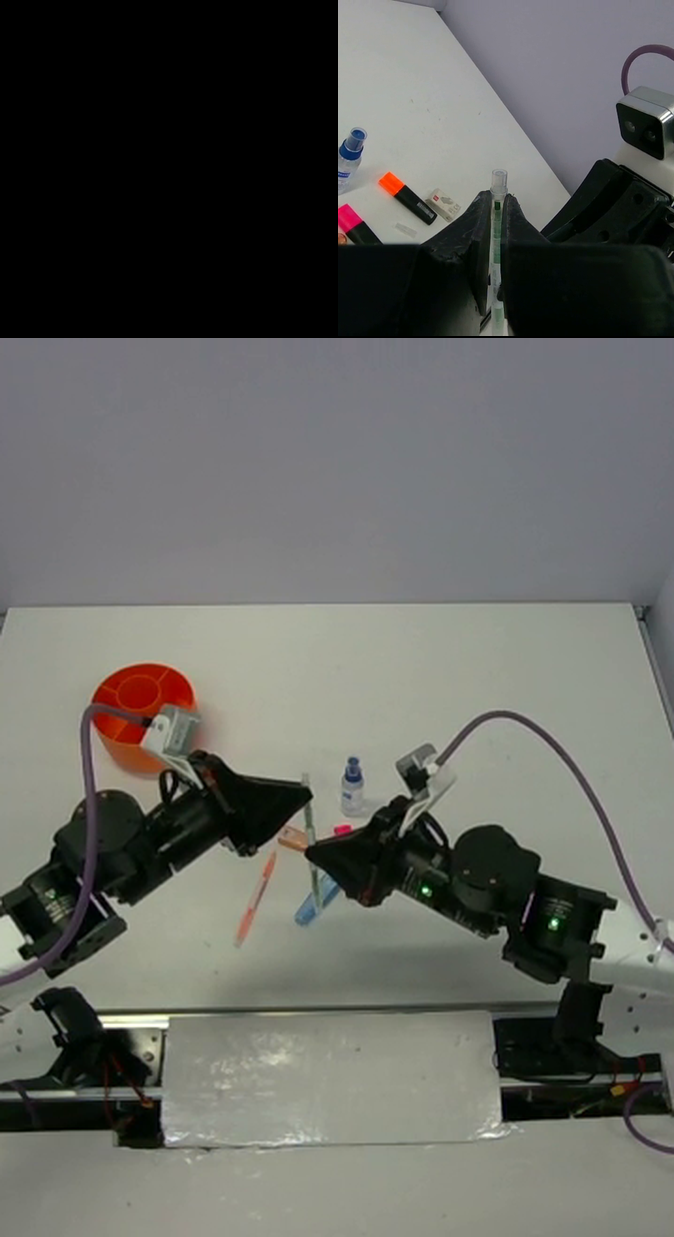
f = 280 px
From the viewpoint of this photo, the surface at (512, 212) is 11.3cm away.
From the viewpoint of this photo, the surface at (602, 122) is 70.0cm away.
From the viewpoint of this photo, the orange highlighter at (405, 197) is 42.9cm away.
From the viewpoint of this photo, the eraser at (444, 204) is 46.5cm away.
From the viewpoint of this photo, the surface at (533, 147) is 77.2cm away.
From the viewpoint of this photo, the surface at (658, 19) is 57.4cm away.
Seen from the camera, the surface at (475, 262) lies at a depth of 7.1cm.
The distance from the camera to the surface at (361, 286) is 3.1cm.
